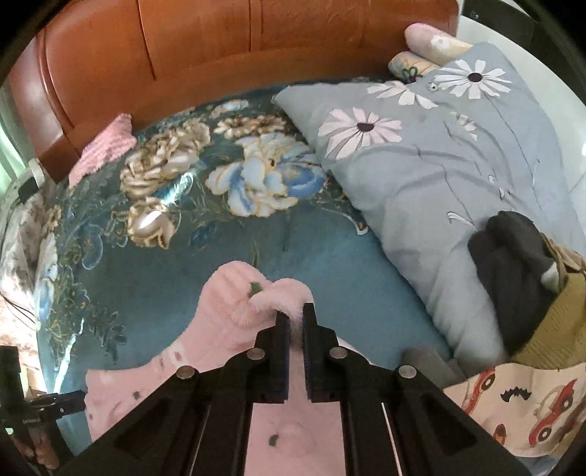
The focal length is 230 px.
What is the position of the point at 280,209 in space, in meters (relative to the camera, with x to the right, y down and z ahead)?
(-0.015, -0.061, 0.322)

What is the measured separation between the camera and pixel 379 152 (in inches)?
11.15

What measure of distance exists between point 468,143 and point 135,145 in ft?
2.501

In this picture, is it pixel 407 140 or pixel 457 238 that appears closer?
pixel 457 238

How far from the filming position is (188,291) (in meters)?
0.261

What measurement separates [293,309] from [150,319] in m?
0.230

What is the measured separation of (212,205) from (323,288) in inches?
8.11

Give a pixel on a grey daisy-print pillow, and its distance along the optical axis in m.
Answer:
(440,147), 0.305 m

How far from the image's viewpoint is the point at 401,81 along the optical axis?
59.8 centimetres

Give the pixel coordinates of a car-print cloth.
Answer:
(531, 410)

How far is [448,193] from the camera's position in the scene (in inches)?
10.41

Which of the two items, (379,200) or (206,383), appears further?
(379,200)

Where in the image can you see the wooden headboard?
(220,55)

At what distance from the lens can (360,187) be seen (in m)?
0.286

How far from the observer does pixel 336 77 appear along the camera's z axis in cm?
58.2

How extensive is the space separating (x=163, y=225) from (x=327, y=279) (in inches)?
10.15

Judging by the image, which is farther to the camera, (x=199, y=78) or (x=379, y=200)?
(x=199, y=78)

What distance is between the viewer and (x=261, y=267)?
0.279 metres

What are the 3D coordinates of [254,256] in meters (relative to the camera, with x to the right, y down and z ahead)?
(-0.048, 0.007, 0.286)

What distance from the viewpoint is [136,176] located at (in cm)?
35.5

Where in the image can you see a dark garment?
(513,264)
